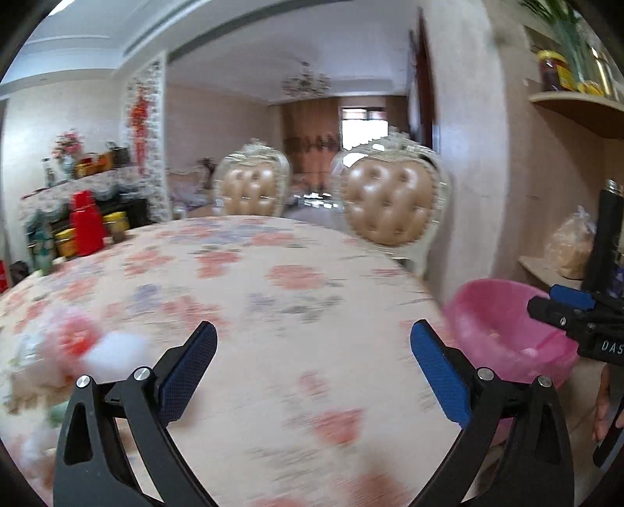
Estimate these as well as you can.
Assess if the matt floral cloth at [273, 312] is at a larger distance from the camera than point [327, 135]. Return a boolean.
False
What is the distance between the camera and point [312, 318]? Reply in plain English.
The camera is 31cm from point [312, 318].
depth of point [196, 159]
Reply in plain English.
It's roughly 335cm from the lens.
In terms of distance to the camera, which is greater: point [425, 193] or point [346, 82]? Reply in plain English.
Point [346, 82], I'd say.
How far does the camera sit from point [198, 278]? Reply in plain English.
Roughly 43cm.
Judge whether point [514, 333] lies more than 70cm away from the camera. Return a boolean.
False
